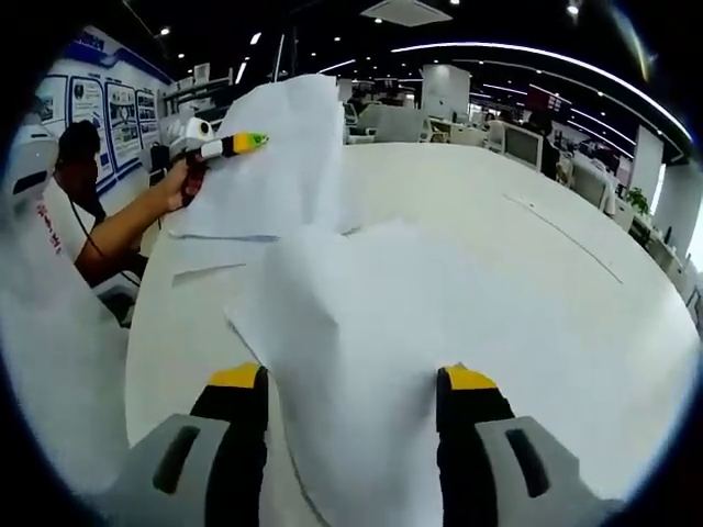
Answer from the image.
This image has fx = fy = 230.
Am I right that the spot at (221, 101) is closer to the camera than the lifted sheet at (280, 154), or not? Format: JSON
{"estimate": false}
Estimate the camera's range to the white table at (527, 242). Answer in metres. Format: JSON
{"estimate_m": 0.233}
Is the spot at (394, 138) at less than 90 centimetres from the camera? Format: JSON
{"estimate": false}
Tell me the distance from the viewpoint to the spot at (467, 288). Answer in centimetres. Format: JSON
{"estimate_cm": 17.2}
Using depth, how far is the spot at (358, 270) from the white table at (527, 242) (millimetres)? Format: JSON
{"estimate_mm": 227}
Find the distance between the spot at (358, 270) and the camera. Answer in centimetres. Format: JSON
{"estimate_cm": 18.8}
